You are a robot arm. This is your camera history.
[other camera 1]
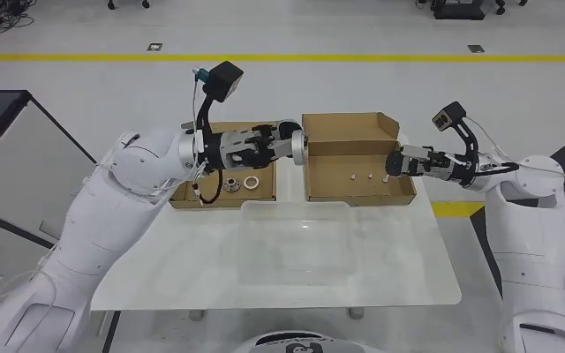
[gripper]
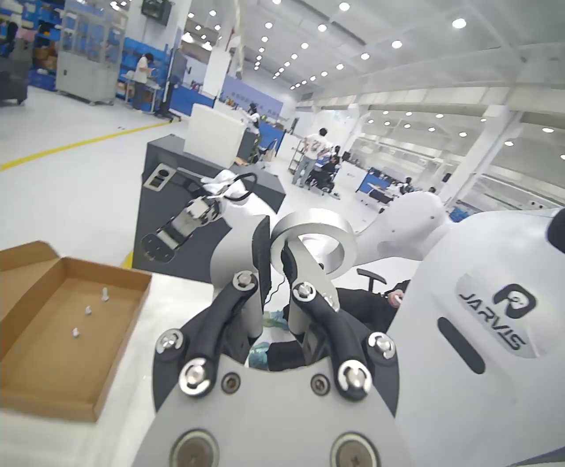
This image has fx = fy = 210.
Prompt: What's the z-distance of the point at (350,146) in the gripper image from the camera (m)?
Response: 6.77

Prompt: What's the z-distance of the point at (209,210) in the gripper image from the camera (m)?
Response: 0.39

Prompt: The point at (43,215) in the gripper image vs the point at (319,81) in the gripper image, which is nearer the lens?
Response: point at (43,215) in the gripper image

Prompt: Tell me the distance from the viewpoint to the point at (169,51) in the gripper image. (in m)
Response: 4.14

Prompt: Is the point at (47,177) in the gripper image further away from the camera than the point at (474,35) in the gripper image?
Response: No.

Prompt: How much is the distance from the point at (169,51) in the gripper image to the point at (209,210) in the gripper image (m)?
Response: 5.74

